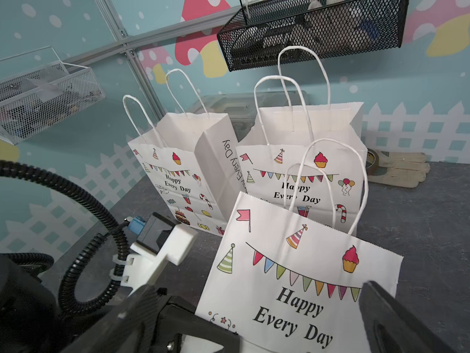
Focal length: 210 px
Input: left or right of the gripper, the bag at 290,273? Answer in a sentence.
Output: Relative to the gripper, the bag at 290,273 is on the right.
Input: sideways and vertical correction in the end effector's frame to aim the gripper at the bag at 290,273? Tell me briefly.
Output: Go 3.3 cm right and 8.8 cm down.
